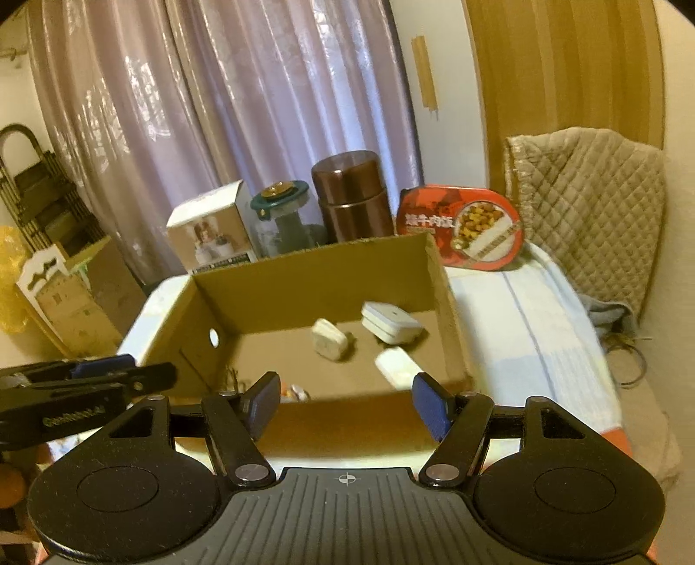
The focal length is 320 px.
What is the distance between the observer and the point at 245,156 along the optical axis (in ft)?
4.157

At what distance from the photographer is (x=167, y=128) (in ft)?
3.797

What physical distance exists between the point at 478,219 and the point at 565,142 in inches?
9.27

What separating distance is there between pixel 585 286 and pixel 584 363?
1.143ft

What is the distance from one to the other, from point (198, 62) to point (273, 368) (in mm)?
1280

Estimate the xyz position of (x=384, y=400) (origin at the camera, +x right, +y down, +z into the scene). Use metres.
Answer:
(0.026, 0.071, 0.224)

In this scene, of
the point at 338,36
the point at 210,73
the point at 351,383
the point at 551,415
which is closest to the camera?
the point at 551,415

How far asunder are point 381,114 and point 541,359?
1.191 m

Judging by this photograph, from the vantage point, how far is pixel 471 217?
453 millimetres

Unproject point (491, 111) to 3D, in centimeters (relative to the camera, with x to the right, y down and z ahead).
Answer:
(24.3, -32.0, 44.1)

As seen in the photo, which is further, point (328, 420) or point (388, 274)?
point (388, 274)

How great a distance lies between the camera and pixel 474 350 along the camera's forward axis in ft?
1.241

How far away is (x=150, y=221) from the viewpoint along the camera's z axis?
4.771ft

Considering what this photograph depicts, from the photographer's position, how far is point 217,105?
109.7 cm

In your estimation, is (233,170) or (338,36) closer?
(338,36)

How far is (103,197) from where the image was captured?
1360 mm

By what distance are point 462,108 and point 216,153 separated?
1034 millimetres

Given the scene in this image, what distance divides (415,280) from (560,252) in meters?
0.333

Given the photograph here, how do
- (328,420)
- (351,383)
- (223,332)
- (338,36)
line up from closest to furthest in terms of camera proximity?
(328,420), (351,383), (223,332), (338,36)

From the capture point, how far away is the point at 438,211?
0.475 m

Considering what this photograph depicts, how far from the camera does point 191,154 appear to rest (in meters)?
1.253

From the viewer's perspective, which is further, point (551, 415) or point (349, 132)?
point (349, 132)

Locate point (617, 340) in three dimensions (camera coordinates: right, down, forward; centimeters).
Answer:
(67.4, 10.0, 60.1)
